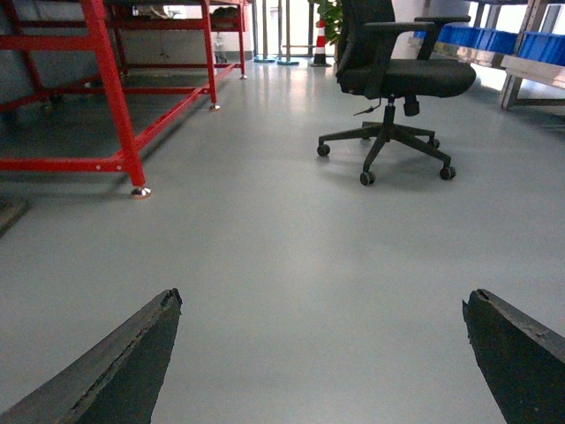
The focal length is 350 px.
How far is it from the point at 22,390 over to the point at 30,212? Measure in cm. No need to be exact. ~83 cm
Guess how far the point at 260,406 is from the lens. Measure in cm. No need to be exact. ~67 cm
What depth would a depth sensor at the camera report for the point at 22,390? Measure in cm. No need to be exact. ~69 cm
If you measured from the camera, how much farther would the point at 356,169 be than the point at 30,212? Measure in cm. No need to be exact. ~34 cm
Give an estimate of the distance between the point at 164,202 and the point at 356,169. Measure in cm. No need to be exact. ~86 cm
